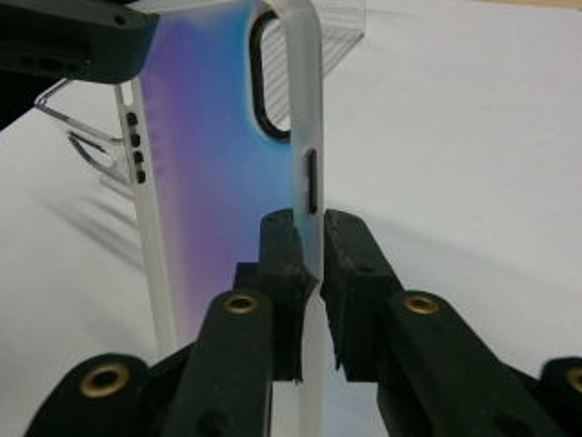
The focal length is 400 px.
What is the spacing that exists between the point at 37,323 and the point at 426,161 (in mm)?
255

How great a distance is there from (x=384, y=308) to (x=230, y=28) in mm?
78

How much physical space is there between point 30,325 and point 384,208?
21.9 centimetres

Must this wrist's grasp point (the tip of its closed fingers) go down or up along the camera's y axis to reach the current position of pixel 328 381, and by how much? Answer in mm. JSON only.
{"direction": "down", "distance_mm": 67}

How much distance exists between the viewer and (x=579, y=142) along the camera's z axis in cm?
24.0

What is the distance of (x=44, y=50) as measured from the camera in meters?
0.097

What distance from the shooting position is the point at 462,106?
277mm

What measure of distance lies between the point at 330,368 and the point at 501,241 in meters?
0.111

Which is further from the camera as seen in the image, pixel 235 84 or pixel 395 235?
pixel 395 235

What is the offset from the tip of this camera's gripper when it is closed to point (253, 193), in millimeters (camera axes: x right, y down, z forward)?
(-17, -14, 16)

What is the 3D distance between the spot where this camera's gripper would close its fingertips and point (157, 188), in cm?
5.4

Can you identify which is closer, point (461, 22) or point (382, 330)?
point (382, 330)

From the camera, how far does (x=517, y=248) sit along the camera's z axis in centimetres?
20.5

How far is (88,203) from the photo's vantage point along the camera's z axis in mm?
282

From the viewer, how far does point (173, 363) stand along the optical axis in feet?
0.214

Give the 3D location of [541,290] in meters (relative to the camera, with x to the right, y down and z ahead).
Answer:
(0.117, 0.034, 0.190)

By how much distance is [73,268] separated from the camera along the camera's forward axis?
0.808 ft

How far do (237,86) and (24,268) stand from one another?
22.6 centimetres

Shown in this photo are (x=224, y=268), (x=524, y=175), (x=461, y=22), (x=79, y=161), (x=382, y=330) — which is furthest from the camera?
(x=461, y=22)

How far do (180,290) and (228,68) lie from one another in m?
0.087

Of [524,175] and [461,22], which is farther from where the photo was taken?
[461,22]

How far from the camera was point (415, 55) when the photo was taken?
0.325 m

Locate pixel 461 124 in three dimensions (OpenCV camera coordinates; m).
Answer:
(0.113, -0.062, 0.267)

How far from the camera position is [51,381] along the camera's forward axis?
7.91 inches

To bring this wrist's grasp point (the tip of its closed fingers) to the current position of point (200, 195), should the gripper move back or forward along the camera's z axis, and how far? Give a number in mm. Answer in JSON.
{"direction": "forward", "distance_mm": 19}

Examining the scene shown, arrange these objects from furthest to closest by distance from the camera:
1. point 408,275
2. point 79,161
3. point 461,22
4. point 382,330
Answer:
point 461,22, point 79,161, point 408,275, point 382,330

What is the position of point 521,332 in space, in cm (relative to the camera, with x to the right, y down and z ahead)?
(10.2, 5.1, 17.9)
